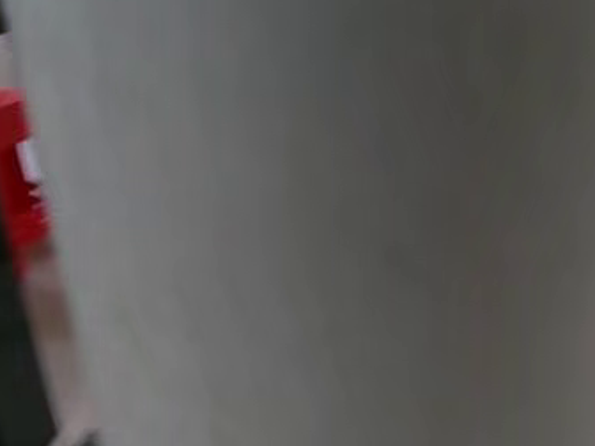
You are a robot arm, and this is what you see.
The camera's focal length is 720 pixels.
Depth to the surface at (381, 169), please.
The camera is 47 mm from the surface at (381, 169).

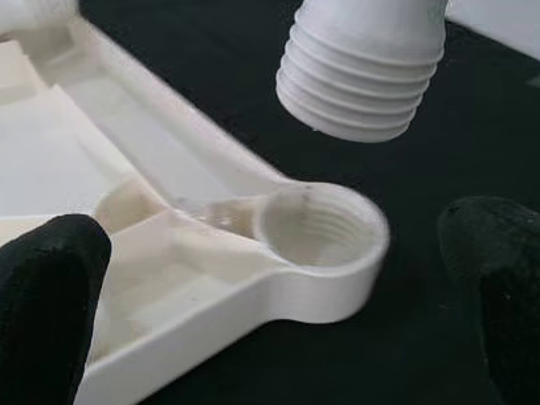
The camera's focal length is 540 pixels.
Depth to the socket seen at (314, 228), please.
The camera is 247 mm from the socket seen at (314, 228).

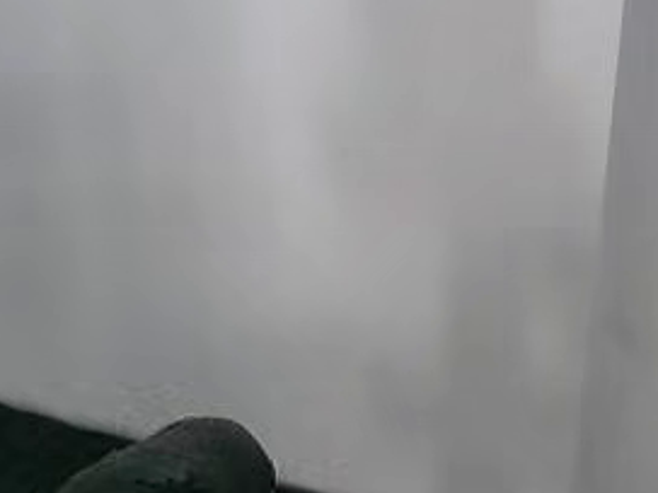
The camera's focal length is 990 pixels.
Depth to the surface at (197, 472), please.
The camera is 86 mm from the surface at (197, 472).

